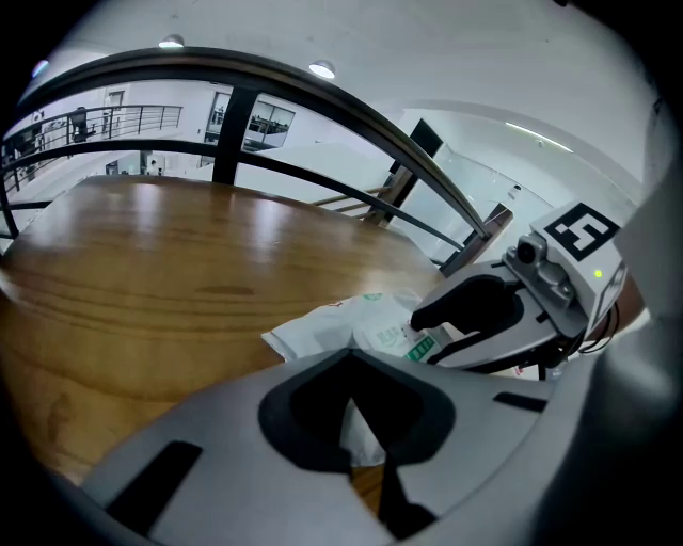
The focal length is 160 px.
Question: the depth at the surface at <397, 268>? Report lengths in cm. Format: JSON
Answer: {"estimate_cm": 34.4}

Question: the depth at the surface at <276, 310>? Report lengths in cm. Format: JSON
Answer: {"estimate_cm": 14.7}

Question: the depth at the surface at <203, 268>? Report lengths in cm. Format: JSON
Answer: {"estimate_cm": 13.5}

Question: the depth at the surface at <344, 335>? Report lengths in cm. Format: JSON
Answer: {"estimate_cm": 11.9}

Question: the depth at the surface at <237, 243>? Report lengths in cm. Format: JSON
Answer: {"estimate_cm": 18.1}

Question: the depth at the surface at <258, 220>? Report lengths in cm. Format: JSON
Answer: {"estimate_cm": 23.6}

